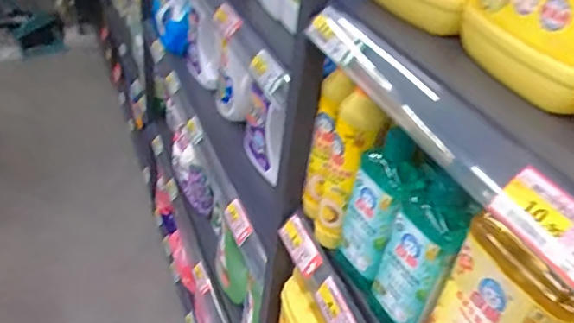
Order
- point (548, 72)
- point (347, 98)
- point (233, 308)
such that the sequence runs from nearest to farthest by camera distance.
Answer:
point (548, 72) < point (347, 98) < point (233, 308)

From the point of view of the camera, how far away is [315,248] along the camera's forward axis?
0.665m

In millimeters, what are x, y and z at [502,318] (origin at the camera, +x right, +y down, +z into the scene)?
(176, 128, 420)

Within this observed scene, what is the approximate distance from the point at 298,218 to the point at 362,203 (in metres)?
0.167

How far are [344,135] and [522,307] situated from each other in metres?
0.251

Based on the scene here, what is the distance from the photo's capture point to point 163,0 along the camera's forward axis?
148.2 cm

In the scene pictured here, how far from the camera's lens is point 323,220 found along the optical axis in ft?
2.140

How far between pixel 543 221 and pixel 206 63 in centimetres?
107.3

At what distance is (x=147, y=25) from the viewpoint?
1770 mm

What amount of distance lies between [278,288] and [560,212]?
569 mm

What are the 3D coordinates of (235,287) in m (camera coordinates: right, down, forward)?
(-0.125, 0.305, 1.249)

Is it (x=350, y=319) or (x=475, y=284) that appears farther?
(x=350, y=319)

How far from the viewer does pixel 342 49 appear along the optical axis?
0.504 metres

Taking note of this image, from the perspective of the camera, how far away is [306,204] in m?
0.694

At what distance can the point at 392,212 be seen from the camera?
1.747ft

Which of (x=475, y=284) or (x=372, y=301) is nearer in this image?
(x=475, y=284)

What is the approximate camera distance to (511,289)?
1.350 ft

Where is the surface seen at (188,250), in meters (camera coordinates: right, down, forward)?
(-0.320, 0.292, 1.679)

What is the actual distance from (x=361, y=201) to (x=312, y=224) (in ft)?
0.434

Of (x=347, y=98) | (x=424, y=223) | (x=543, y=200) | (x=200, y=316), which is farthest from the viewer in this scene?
(x=200, y=316)

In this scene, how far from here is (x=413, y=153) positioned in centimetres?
52.3

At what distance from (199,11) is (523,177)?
1.091 m

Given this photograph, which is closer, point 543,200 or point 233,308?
point 543,200
